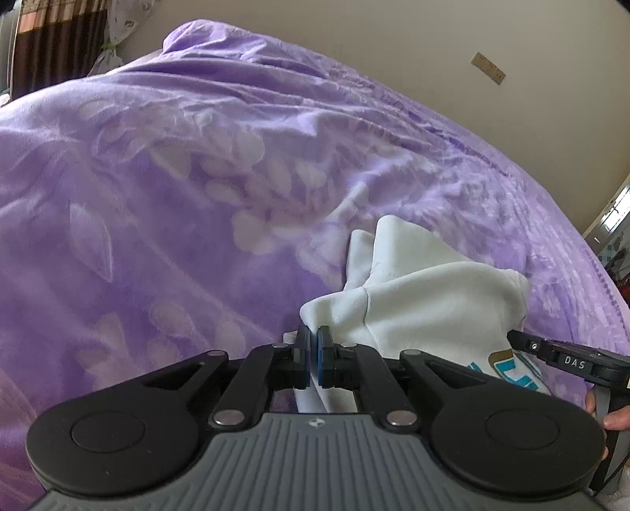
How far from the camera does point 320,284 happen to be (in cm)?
18.7

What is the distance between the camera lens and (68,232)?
0.111 m

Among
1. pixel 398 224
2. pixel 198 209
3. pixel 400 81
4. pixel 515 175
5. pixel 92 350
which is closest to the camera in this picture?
pixel 92 350

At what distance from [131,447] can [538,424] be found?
91 millimetres

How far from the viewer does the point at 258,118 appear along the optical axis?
0.257 m

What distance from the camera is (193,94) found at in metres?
0.233

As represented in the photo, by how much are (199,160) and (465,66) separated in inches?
70.42

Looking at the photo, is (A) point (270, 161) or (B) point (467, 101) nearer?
(A) point (270, 161)

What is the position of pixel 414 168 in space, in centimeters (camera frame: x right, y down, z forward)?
(14.2, -13.5, 38.9)

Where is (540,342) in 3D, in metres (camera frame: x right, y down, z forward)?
(0.210, 0.074, 0.208)

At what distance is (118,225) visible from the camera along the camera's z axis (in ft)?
0.434

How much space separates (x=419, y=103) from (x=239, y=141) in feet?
2.723

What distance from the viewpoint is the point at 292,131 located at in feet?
0.868

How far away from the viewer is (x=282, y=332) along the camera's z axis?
0.519 ft

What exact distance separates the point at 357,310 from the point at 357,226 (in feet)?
0.300

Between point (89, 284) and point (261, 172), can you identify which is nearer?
point (89, 284)

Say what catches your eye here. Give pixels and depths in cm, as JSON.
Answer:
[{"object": "small white T-shirt", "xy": [425, 307], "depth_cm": 17.8}, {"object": "beige wall", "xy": [394, 47], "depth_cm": 122.9}, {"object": "purple bedspread", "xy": [197, 189], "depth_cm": 17.8}]

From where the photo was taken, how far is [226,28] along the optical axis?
407 mm
